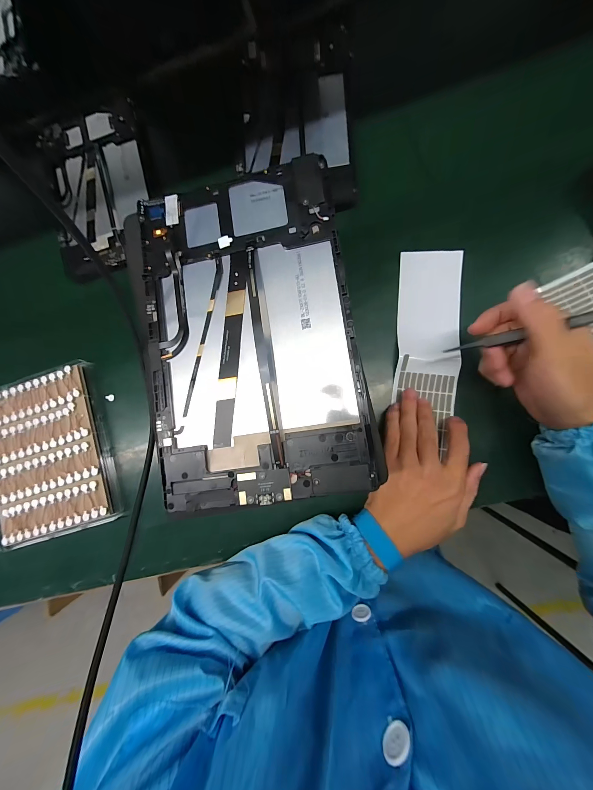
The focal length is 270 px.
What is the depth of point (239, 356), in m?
0.18
